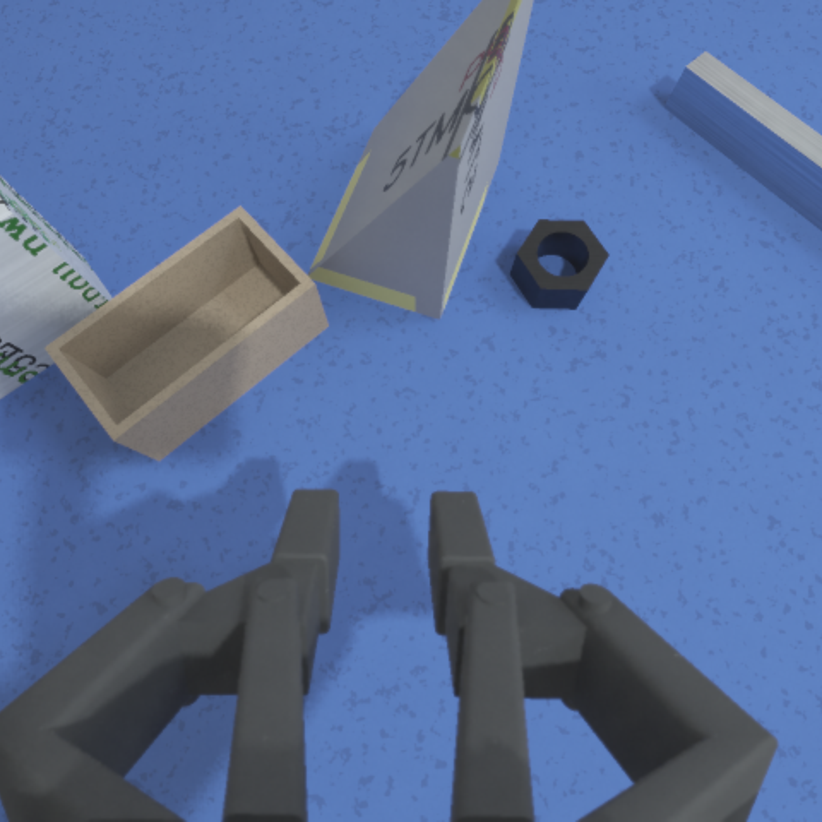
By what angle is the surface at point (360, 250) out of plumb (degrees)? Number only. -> 0
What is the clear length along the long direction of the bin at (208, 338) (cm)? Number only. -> 6
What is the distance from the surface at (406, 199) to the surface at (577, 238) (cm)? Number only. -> 7
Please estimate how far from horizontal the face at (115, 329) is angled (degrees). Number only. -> 90
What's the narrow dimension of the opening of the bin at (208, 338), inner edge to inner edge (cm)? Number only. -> 3
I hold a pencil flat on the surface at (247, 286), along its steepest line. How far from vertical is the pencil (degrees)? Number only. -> 89
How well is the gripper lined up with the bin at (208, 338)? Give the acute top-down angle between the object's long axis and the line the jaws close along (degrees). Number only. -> 42
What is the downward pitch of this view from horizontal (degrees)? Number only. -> 73
